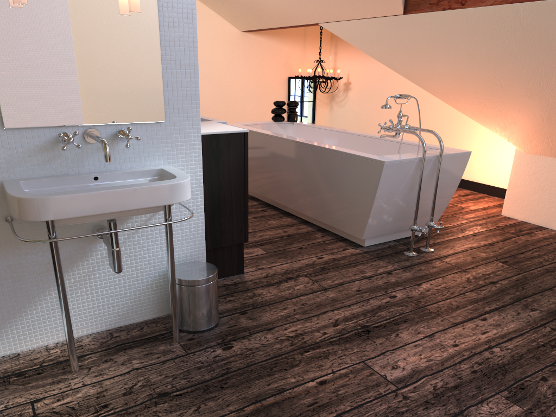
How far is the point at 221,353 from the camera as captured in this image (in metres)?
2.08

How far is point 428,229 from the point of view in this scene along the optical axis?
3241 millimetres

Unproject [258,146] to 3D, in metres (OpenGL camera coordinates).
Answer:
(-0.17, 0.69, -4.08)

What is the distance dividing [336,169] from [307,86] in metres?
3.44

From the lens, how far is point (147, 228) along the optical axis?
2170mm

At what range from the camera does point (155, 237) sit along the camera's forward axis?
7.23 feet

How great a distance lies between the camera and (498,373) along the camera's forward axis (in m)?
1.98

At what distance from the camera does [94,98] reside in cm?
187

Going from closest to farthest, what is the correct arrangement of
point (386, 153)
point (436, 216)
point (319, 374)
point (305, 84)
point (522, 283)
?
point (319, 374) → point (522, 283) → point (436, 216) → point (386, 153) → point (305, 84)

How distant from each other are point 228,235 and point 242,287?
0.30m

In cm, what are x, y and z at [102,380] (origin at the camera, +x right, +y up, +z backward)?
(-69, -60, -189)

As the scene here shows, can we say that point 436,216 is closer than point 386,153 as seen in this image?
Yes

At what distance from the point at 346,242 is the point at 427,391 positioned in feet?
5.35

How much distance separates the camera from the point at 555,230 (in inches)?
148

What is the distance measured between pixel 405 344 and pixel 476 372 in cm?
31

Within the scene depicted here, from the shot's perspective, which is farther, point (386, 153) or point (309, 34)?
point (309, 34)

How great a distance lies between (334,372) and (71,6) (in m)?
1.72

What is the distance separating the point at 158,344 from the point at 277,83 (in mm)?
4755

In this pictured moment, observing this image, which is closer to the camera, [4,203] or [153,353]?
[4,203]

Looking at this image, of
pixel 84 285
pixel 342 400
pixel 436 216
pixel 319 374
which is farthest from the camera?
pixel 436 216

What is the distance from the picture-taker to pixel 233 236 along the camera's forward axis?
2.73 metres

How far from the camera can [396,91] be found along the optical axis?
5.62 metres

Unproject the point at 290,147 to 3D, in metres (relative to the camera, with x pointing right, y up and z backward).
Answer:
(0.10, 0.61, -3.66)
